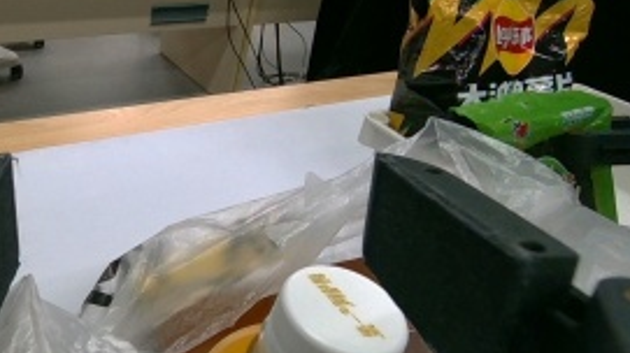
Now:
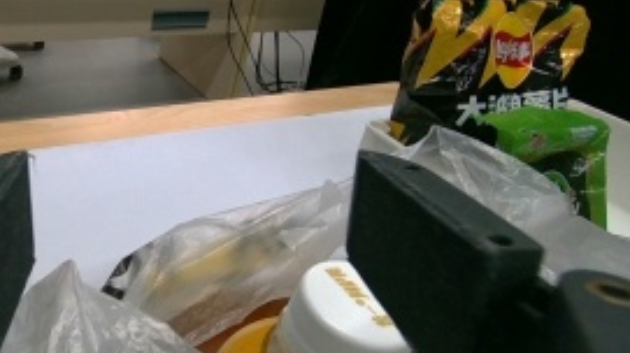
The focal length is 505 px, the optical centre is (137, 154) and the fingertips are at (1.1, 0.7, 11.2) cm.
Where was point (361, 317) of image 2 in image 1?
[345, 326]
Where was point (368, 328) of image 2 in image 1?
[353, 339]
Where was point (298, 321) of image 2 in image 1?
[279, 332]
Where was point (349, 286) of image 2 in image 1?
[334, 293]
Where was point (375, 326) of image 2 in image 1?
[360, 336]
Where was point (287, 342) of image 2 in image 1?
out of view
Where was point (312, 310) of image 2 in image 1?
[293, 320]
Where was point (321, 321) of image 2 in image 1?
[303, 333]
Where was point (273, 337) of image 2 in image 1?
[256, 348]
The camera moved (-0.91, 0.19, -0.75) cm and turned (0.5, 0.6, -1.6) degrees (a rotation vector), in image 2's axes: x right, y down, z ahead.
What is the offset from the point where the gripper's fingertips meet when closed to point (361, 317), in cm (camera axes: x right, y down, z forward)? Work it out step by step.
Same point in image 1: (345, 326)
Lens distortion: small
With the camera's turn undone = (345, 326) rotated by (-0.5, -0.6, 1.6) degrees = (335, 336)
Shift in x = 335 - 361 = -26 px
Pixels from centre = 335 - 137 = 198 px
Depth = (focal length * move right - pixels from centre * move ahead) / shift = (505 * (-0.91) - 198 * (-0.75)) / (-26) = (-459.55 - (-148.5)) / (-26) = -311.05 / (-26) = 12.0 cm
Right of the camera = (x - centre x) * depth / focal length = (361 - 137) * 12.0 / 505 = 5.3 cm
Down from the camera = (y - centre y) * depth / focal length = (317 - 154) * 12.0 / 505 = 3.9 cm
Offset = (right, down, depth) - fingertips = (5.3, 3.9, 12.0) - (1.1, 0.7, 11.2) = (4.2, 3.2, 0.8) cm
Between the fingers? no
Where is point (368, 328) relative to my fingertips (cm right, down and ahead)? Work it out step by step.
Same point in image 1: (353, 339)
Lens distortion: small
With the camera's turn undone = (353, 339) rotated by (-0.5, -0.6, 1.6) degrees = (342, 349)
Shift in x = 342 - 368 = -26 px
Pixels from centre = 342 - 137 = 205 px
Depth = (focal length * move right - pixels from centre * move ahead) / shift = (505 * (-0.91) - 205 * (-0.75)) / (-26) = (-459.55 - (-153.75)) / (-26) = -305.8 / (-26) = 11.8 cm
Right of the camera = (x - centre x) * depth / focal length = (368 - 137) * 11.8 / 505 = 5.4 cm
Down from the camera = (y - centre y) * depth / focal length = (328 - 154) * 11.8 / 505 = 4.1 cm
Offset = (right, down, depth) - fingertips = (5.4, 4.1, 11.8) - (1.1, 0.7, 11.2) = (4.3, 3.4, 0.6) cm
Between the fingers? no
